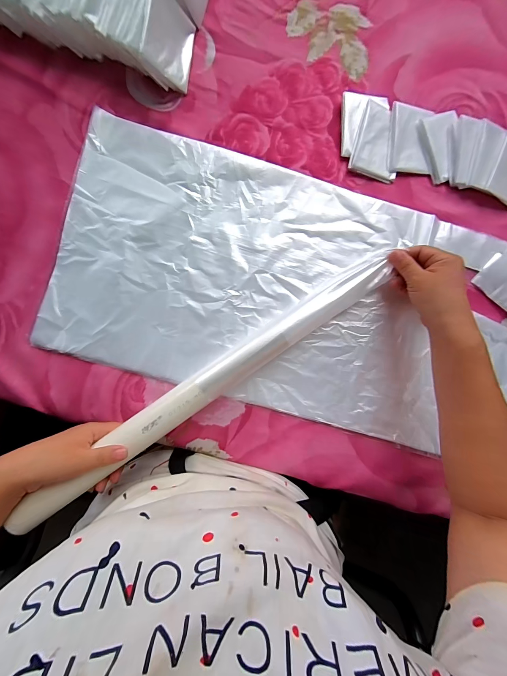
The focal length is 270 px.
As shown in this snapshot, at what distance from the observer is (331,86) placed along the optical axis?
0.36 meters

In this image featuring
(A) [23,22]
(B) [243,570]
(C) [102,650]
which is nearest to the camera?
(C) [102,650]

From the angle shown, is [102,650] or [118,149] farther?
[118,149]

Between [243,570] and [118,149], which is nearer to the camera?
[243,570]

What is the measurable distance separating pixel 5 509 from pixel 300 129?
1.813 feet

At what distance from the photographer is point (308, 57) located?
1.173 feet

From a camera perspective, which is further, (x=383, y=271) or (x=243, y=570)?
(x=383, y=271)

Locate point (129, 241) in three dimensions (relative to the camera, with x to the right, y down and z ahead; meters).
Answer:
(-0.158, -0.123, 0.343)

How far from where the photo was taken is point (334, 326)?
0.36 m

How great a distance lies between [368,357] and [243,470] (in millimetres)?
224

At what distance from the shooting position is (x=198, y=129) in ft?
1.15

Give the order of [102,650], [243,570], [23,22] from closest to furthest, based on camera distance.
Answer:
[102,650] → [243,570] → [23,22]

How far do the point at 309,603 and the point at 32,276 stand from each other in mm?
443

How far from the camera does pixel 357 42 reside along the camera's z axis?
36.0cm

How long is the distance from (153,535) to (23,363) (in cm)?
27.7

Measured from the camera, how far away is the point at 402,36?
362 mm

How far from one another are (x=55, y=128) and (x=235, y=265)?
28.4cm

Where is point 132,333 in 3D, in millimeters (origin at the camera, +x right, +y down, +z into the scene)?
(-157, -6, 347)

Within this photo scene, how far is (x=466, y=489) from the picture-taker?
0.27m

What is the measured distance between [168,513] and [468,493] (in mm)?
288

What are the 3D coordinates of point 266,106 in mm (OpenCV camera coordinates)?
(17, -305, 355)

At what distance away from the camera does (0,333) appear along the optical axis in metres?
0.34

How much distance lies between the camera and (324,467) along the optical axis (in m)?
0.36
